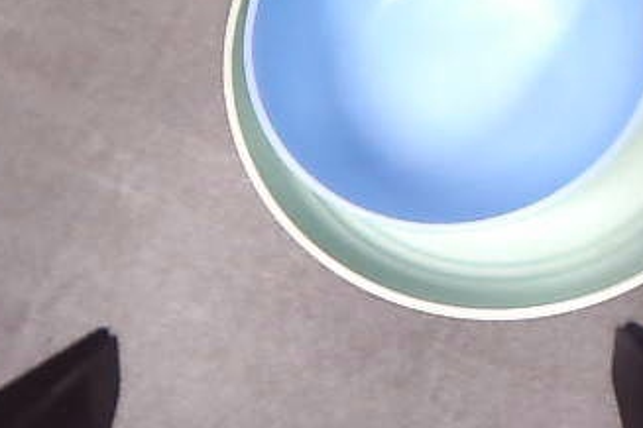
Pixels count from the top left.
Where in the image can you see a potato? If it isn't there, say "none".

none

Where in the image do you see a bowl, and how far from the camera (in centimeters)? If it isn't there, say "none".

(453, 26), 35 centimetres

